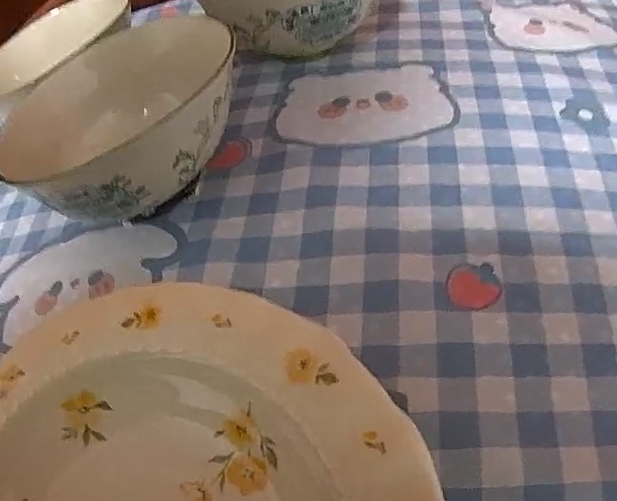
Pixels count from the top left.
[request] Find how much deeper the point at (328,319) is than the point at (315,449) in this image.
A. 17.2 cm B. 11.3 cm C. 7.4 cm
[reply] C.
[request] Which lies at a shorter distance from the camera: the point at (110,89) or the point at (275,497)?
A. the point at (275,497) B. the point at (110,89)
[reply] A.
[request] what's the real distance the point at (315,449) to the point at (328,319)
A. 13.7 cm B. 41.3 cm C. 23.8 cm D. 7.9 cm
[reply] D.
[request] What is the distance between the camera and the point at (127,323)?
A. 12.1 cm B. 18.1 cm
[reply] B.
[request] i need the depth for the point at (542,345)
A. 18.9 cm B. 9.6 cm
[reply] A.
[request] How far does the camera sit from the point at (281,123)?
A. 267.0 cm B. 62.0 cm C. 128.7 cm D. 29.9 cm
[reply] D.
